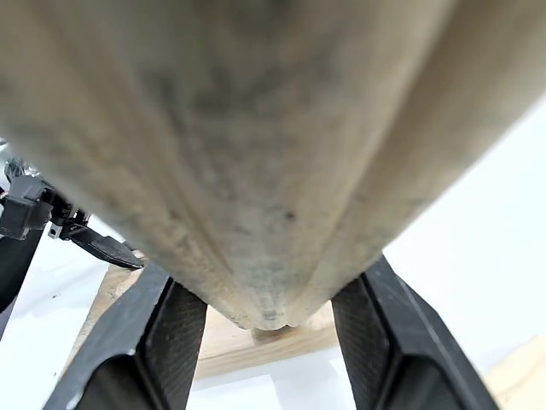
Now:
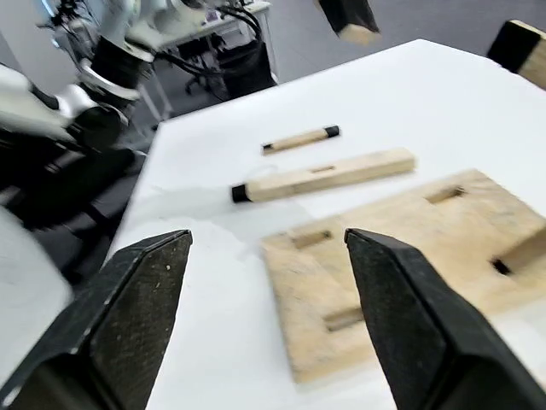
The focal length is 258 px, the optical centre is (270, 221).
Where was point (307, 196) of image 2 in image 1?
hidden
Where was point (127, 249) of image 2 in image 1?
on the gripper
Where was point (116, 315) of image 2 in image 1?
on the gripper
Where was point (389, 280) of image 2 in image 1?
on the gripper
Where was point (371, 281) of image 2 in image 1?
on the gripper
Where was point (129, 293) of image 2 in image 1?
on the gripper
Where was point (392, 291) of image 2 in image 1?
on the gripper
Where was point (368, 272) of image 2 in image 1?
on the gripper
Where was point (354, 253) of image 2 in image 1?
on the gripper
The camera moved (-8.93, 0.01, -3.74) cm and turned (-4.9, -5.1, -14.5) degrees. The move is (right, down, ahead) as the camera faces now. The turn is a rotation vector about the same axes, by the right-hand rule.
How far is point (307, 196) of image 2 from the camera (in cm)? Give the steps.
Same point in image 1: hidden, so can't triangulate
Depth ≈ 34.2 cm
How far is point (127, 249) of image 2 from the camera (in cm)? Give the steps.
Same point in image 1: it moves with the camera, so can't triangulate
Depth ≈ 7.3 cm
